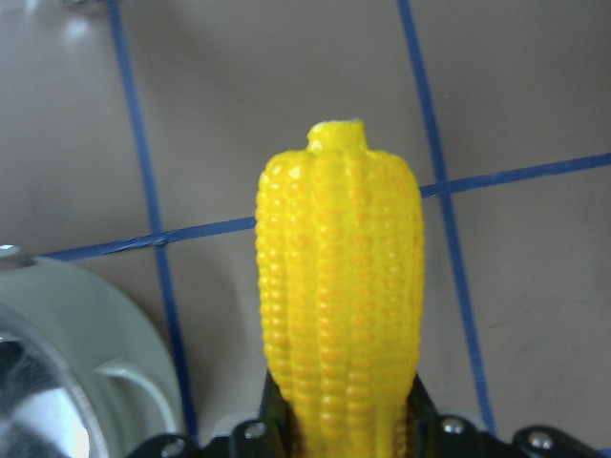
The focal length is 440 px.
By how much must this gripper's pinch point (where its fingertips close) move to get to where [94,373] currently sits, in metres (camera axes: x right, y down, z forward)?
(-0.133, 0.024, 0.092)

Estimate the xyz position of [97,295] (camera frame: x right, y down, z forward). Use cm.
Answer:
(-15.0, 4.6, 31.8)

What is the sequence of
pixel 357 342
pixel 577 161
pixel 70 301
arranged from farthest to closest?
pixel 577 161, pixel 70 301, pixel 357 342

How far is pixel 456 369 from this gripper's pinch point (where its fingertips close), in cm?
23.7

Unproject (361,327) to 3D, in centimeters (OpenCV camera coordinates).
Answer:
(1.4, 2.5, 11.4)

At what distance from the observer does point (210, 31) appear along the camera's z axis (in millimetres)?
367

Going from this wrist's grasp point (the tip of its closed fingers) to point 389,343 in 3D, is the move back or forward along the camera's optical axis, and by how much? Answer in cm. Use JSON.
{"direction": "back", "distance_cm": 4.4}

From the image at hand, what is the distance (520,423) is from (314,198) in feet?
1.125

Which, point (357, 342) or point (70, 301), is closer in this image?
point (357, 342)

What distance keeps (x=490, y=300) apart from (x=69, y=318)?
309mm

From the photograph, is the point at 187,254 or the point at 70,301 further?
the point at 187,254

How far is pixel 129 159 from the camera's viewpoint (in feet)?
1.219

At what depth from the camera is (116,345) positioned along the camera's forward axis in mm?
291

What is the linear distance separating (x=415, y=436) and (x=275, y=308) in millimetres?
54

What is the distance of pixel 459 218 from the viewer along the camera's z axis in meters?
0.361

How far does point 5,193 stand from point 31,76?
101 mm

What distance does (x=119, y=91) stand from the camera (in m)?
0.371

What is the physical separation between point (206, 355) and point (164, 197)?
137mm

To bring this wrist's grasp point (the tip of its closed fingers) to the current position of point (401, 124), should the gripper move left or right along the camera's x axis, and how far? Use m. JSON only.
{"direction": "right", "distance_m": 0.065}

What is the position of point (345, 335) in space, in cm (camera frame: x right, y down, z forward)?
(1.0, 2.7, 11.4)

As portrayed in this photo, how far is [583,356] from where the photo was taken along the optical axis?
1.171ft

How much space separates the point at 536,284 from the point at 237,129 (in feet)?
0.902

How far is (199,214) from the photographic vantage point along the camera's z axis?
370 millimetres

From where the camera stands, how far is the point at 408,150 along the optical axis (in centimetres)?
36.2

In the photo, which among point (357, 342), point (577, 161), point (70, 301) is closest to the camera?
point (357, 342)

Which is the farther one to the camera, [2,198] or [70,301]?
[2,198]

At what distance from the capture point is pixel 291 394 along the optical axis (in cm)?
12.3
